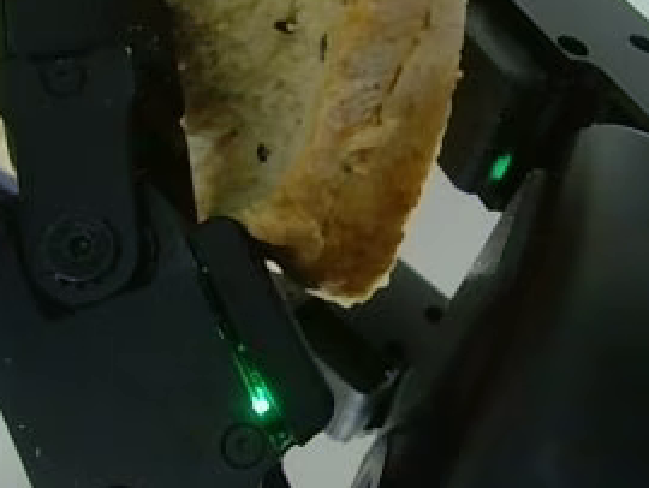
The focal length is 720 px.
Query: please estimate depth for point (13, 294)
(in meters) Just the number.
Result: 0.078
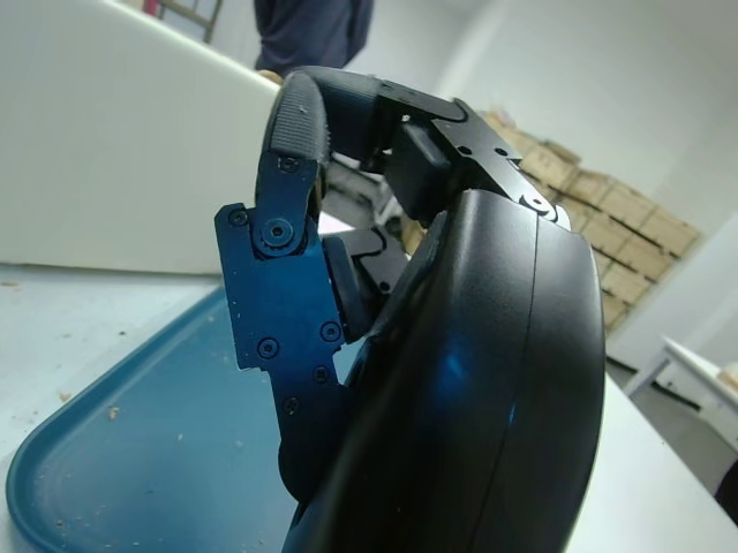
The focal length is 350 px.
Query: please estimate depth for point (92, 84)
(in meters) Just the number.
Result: 0.186
